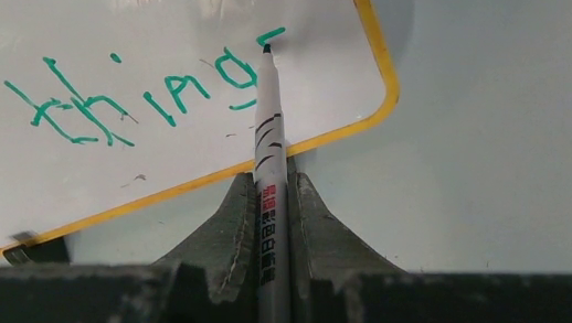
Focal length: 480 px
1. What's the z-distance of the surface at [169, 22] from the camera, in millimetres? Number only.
166
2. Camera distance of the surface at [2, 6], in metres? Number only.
0.154
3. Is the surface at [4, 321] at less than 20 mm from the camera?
No
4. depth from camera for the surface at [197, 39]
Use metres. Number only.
0.172
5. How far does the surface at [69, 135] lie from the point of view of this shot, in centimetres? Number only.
19.9
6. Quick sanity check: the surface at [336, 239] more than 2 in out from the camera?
Yes
